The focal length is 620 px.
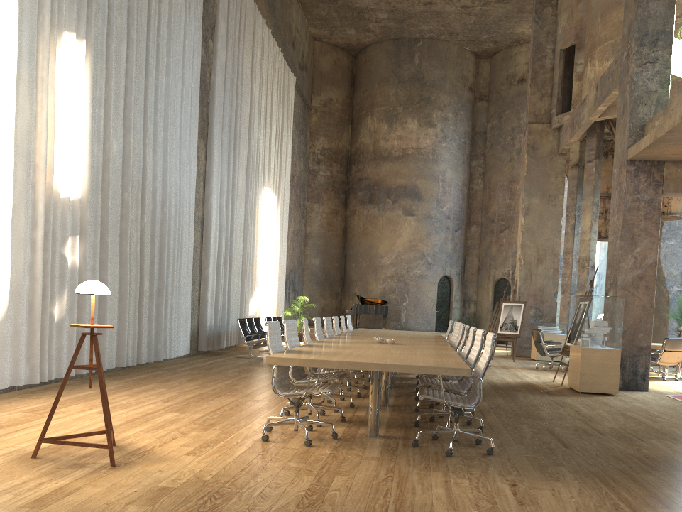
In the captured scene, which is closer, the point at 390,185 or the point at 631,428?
the point at 631,428

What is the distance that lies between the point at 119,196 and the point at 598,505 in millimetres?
7905

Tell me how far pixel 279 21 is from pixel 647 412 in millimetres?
16141

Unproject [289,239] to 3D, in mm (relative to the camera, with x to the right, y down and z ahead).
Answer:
(-1821, -553, 22185)

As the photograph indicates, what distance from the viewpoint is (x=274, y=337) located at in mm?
5442

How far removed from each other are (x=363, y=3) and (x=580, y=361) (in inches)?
663

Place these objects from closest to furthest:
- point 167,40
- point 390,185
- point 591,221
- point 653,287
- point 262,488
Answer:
point 262,488, point 653,287, point 167,40, point 591,221, point 390,185

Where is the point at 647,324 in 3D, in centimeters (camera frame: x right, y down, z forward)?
(515, 115, 1038)

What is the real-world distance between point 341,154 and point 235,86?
11624 millimetres

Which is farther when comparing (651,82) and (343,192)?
(343,192)

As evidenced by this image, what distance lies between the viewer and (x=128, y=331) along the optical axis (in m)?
9.76

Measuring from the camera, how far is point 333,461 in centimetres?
461

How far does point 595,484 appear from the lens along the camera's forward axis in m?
4.28

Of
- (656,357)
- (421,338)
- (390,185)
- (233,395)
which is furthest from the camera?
(390,185)

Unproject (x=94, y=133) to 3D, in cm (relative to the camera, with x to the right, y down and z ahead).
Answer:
(-337, -164, 881)

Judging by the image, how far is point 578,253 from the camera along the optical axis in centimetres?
1842

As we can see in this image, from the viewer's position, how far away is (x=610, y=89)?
1301 centimetres

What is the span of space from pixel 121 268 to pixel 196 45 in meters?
5.16

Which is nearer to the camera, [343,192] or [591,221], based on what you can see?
[591,221]

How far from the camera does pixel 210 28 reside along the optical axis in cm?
1385

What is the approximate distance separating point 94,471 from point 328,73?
23.6 m

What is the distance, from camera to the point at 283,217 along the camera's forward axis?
802 inches

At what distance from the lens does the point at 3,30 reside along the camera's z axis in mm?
6973
